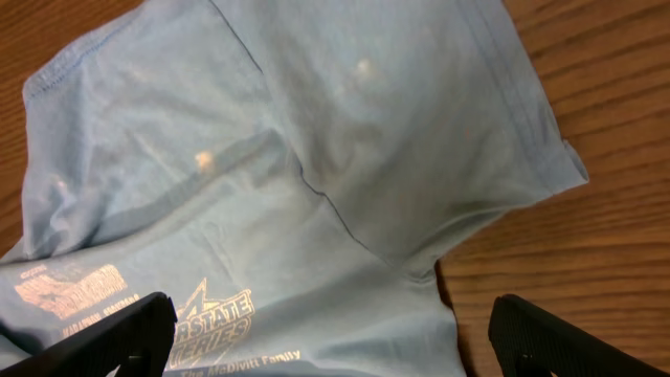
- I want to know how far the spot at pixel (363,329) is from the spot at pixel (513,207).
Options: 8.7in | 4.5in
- 4.5in
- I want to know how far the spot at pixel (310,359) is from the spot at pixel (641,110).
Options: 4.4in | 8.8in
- 8.8in
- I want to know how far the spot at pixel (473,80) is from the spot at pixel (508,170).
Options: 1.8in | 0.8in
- 1.8in
